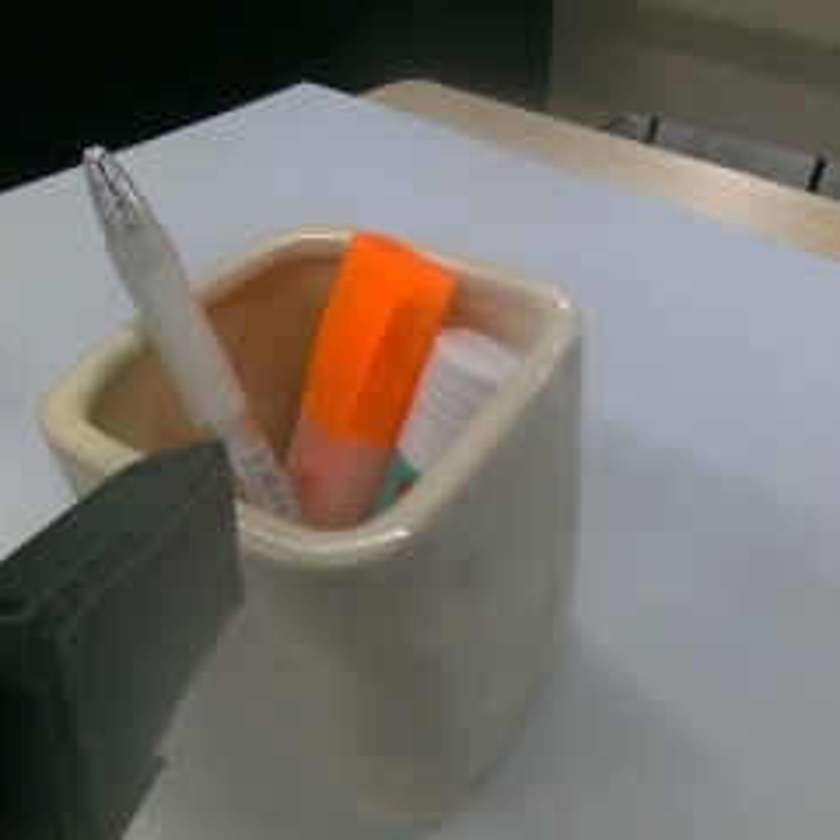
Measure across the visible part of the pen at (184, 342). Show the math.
True size: about 1.0 cm
Edges: (159, 355), (209, 330)
Size in pixels = sqrt((209 - 159)^2 + (355 - 330)^2) = 56 px
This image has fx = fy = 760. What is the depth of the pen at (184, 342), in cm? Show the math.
Distance = focal length * true size / size in pixels = 760 * 1.0 / 56 = 13.6 cm
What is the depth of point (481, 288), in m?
0.157
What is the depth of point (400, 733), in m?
0.139
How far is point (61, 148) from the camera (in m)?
0.807
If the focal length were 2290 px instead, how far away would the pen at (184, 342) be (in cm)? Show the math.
Distance = focal length * true size / size in pixels = 2290 * 1.0 / 56 = 40.9 cm
